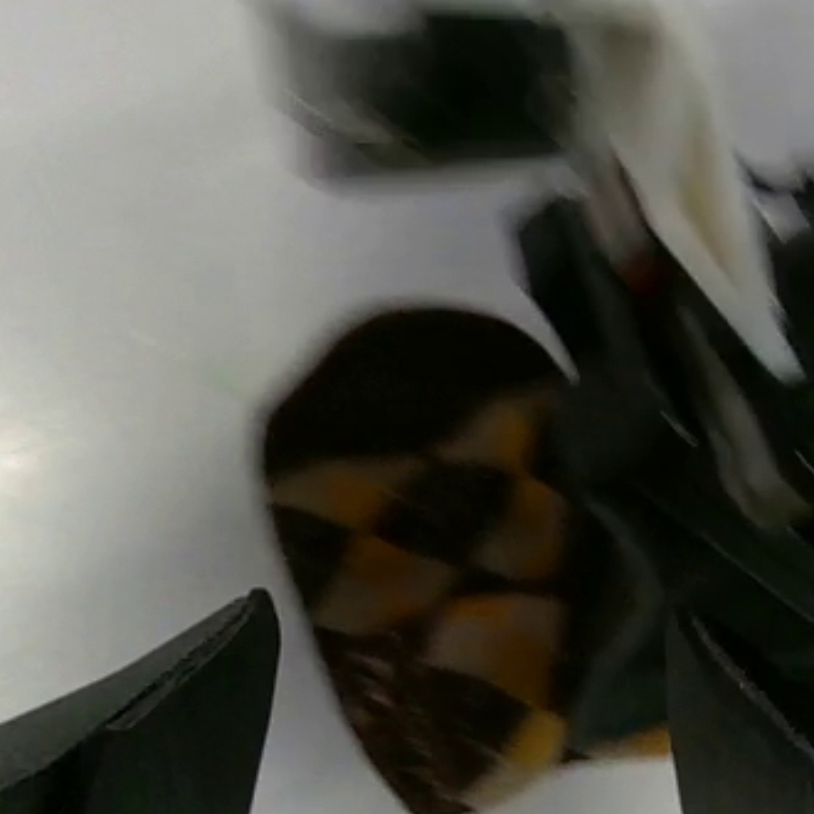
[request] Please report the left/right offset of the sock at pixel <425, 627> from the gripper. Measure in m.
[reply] Left by 0.013 m
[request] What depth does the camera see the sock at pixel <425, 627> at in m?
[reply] About 0.221 m
